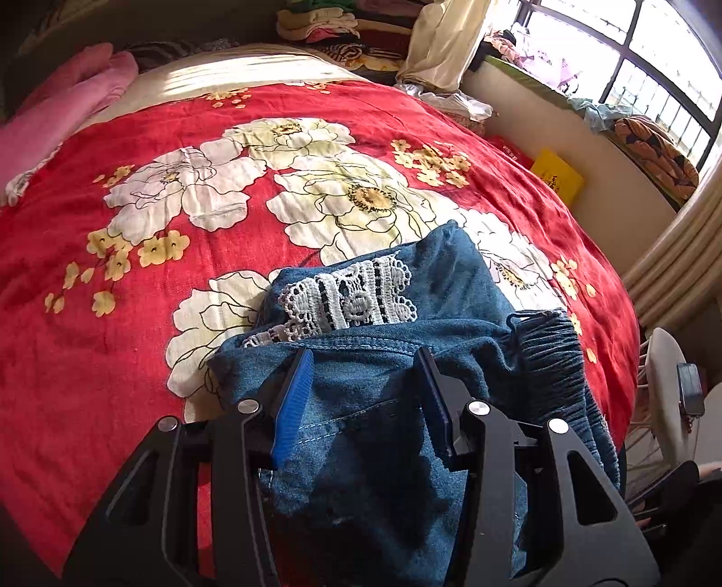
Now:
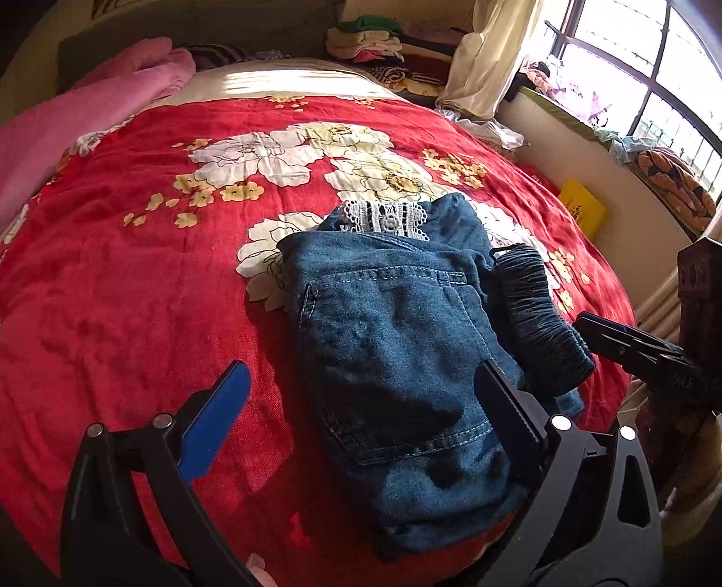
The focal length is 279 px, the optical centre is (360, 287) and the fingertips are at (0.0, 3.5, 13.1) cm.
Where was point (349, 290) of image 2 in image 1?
[316, 453]
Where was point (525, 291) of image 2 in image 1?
[558, 399]
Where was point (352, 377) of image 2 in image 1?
[333, 555]
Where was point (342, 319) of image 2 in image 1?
[312, 493]
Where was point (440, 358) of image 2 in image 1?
[442, 523]
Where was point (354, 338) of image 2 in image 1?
[332, 516]
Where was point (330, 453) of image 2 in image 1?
out of view
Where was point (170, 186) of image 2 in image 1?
[84, 250]
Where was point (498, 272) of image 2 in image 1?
[523, 371]
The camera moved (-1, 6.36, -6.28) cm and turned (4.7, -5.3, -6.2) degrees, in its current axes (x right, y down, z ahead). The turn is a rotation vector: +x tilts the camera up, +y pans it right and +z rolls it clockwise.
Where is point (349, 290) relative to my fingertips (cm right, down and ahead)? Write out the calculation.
Match in image 1: (316, 453)
Lens distortion: too large to triangulate
Estimated depth ≈ 14.5 cm
Right of the camera = (x − centre x) × depth / focal length = (349 − 360) × 14.5 / 279 = -0.6 cm
Down from the camera = (y − centre y) × depth / focal length = (290 − 287) × 14.5 / 279 = 0.2 cm
From the fingertips = (right, down, depth) − fingertips = (-0.6, 0.2, 14.5) − (0.0, 3.5, 13.1) = (-0.6, -3.3, 1.4) cm
Would closing now pinch that exact spot? no
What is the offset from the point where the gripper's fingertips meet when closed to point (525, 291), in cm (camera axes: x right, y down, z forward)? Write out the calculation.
Match in image 1: (558, 399)
Lens distortion: too large to triangulate
Estimated depth ≈ 15.2 cm
Right of the camera ≈ 10.3 cm
Down from the camera ≈ 0.2 cm
From the fingertips = (right, down, depth) − fingertips = (10.3, 0.2, 15.2) − (0.0, 3.5, 13.1) = (10.3, -3.3, 2.1) cm
Would closing now pinch that exact spot? no
